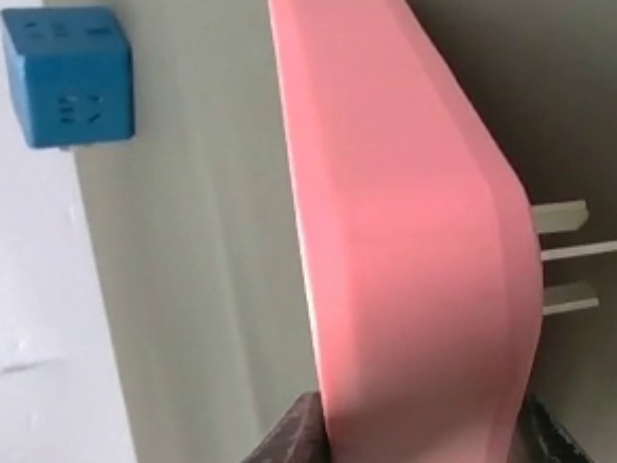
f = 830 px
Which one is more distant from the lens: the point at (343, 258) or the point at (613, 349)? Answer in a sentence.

The point at (613, 349) is farther.

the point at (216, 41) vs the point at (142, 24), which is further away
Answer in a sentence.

It's the point at (142, 24).

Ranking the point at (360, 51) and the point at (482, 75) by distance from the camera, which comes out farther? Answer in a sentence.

The point at (482, 75) is further.

